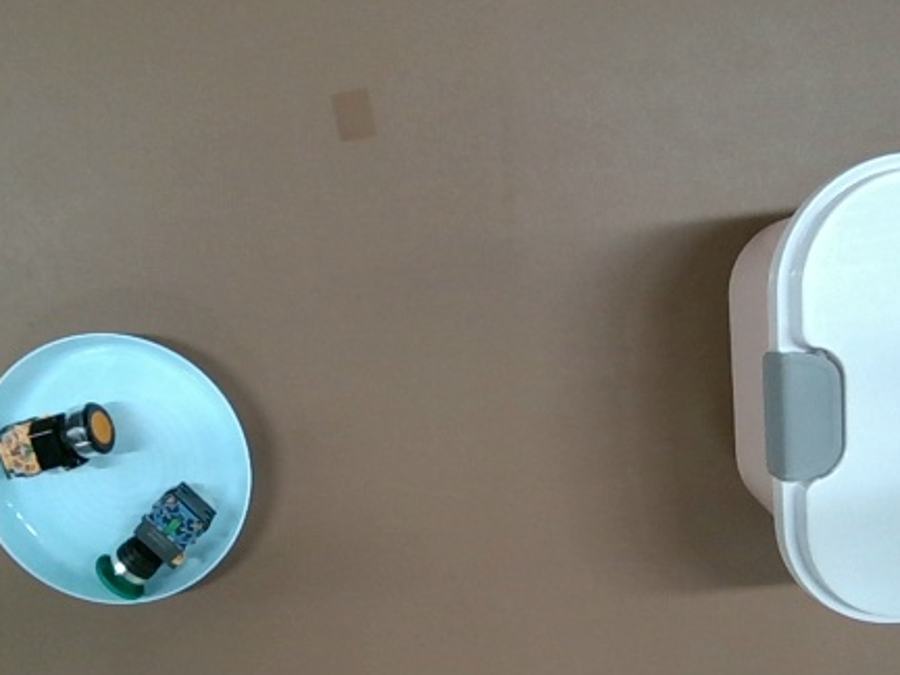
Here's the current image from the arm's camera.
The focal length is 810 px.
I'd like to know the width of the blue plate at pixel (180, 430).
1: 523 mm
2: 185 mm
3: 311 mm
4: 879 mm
2

